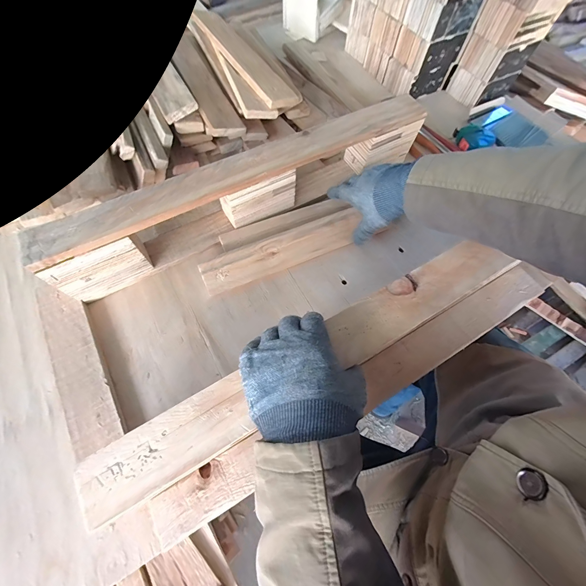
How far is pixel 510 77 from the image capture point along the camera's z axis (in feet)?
2.133

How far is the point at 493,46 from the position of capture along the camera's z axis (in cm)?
57.6

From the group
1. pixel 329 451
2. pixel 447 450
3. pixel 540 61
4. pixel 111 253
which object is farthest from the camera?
pixel 540 61

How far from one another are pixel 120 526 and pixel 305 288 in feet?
1.274

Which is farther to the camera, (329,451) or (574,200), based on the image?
(574,200)

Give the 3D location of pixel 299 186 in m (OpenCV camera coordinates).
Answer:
(0.012, -0.206, 0.540)

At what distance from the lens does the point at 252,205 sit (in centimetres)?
45.5

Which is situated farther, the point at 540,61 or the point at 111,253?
the point at 540,61

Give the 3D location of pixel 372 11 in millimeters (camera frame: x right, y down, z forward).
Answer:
(186, -657, 651)

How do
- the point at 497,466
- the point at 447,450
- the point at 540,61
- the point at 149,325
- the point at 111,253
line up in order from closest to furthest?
1. the point at 497,466
2. the point at 447,450
3. the point at 111,253
4. the point at 149,325
5. the point at 540,61

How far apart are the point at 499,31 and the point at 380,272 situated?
0.554 meters

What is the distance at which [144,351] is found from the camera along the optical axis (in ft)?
1.371

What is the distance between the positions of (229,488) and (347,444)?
0.676 ft

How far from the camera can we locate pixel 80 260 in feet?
1.241

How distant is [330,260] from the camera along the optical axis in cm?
49.3

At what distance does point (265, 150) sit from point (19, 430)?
1.717 feet

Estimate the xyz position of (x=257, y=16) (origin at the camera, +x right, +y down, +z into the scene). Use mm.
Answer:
(-165, -1295, 1306)

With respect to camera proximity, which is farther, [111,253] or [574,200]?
[111,253]

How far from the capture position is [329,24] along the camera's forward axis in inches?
30.85

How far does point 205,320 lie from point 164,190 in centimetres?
20.1

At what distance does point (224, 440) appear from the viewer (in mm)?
270

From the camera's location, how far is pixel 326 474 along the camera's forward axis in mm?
206

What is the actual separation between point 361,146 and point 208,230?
31.7 cm
